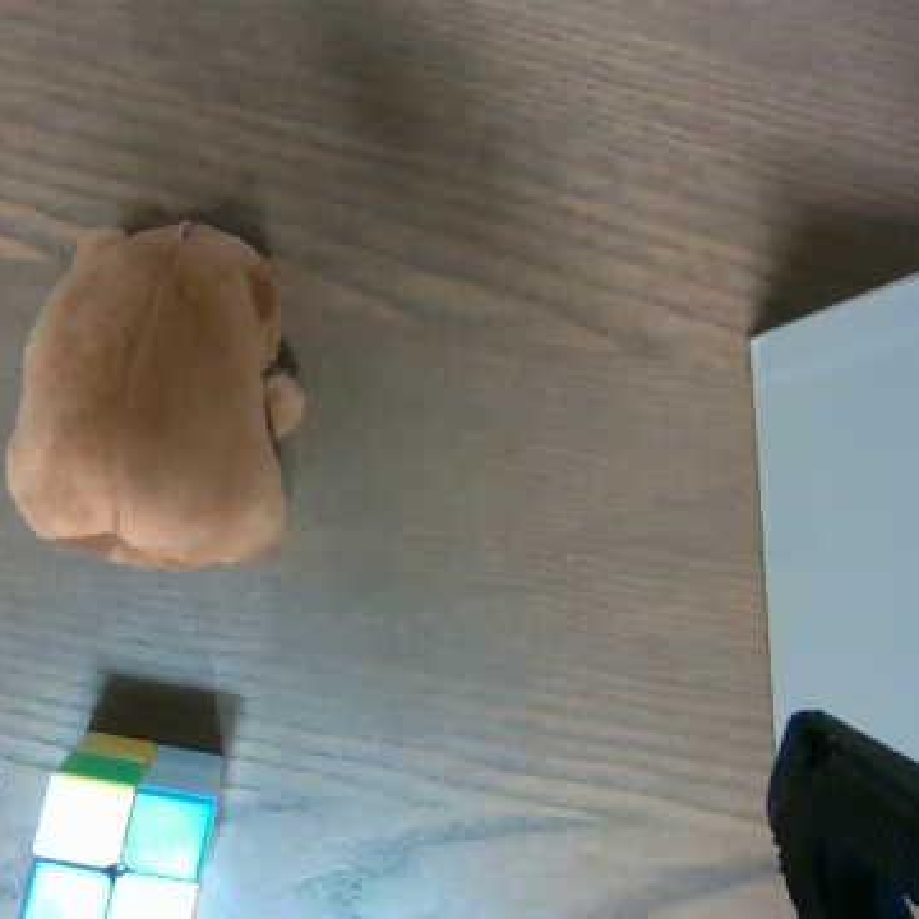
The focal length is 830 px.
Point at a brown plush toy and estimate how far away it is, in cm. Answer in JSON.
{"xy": [154, 396], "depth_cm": 22.7}
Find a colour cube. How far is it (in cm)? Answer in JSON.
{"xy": [131, 818], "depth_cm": 25.2}
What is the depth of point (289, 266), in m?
0.32
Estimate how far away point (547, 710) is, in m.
0.32
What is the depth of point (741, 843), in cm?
32.5
